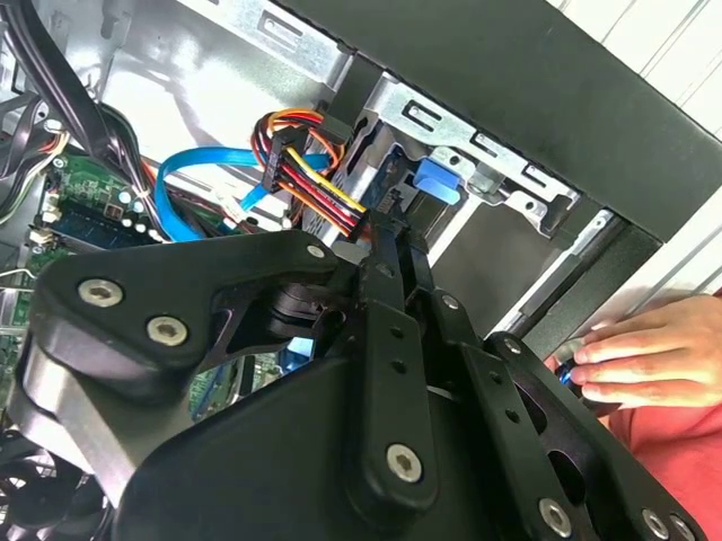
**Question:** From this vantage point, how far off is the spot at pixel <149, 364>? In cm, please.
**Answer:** About 6.4 cm from the camera.

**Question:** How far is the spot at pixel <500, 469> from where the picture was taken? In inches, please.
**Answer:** It's about 2.8 in away.

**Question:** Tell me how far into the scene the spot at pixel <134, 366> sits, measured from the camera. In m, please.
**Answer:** Looks like 0.064 m.

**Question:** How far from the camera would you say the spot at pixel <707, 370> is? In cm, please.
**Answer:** 36.4 cm, roughly.

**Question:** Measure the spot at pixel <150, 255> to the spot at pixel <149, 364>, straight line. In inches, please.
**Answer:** My estimate is 1.0 in.

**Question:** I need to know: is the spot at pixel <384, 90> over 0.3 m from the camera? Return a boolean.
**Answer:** false

